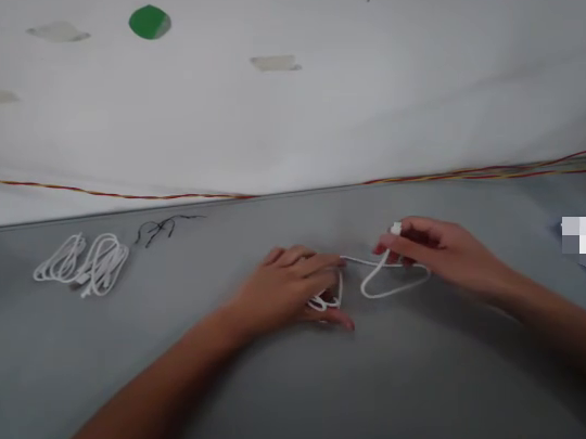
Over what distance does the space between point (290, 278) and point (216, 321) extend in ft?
0.300

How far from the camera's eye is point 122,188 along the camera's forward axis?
495 millimetres

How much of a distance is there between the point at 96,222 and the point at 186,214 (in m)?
0.155

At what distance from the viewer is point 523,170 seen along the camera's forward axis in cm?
53.2

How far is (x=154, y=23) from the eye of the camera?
0.945ft

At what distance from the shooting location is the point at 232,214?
545mm

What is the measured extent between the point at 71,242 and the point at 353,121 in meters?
0.473

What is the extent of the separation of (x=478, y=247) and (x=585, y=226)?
1.251 ft

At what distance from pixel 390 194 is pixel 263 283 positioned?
0.282 m

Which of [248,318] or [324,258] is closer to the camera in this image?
[248,318]

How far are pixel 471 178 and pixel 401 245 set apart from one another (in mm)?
263

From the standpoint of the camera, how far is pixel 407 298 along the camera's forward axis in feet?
1.449

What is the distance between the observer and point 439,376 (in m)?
0.411

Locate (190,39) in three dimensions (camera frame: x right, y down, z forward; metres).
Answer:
(-0.113, -0.262, 0.340)

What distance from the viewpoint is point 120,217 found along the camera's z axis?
1.829ft

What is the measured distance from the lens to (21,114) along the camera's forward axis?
1.230 ft

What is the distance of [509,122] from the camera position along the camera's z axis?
459 mm

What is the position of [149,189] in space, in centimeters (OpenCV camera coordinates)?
(-21.7, -6.1, 50.9)

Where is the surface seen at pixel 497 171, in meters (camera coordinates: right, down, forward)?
(0.308, -0.099, 0.539)
